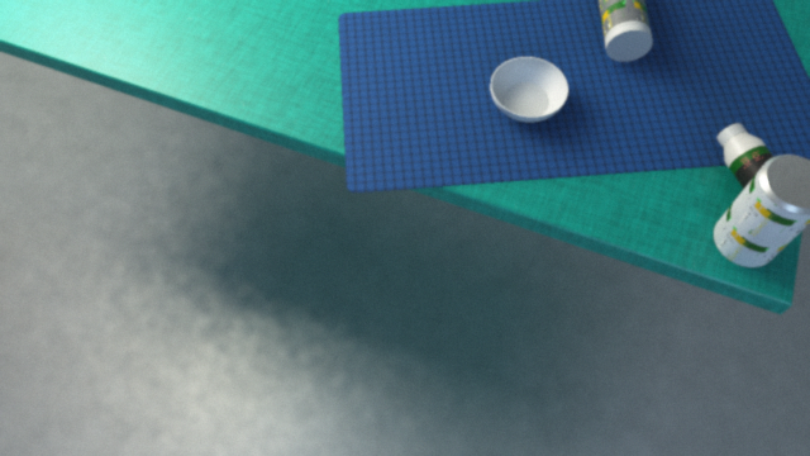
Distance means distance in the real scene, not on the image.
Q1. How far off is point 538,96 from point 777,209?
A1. approx. 30.7 centimetres

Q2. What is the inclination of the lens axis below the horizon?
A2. approx. 61°

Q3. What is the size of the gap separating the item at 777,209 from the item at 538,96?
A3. approx. 21.4 centimetres

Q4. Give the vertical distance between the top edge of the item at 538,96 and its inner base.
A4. approx. 2.6 centimetres

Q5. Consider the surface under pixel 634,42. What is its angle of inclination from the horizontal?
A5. approx. 90°

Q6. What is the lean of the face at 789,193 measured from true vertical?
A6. approx. 90°

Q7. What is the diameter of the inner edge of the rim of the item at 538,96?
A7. approx. 8.9 centimetres

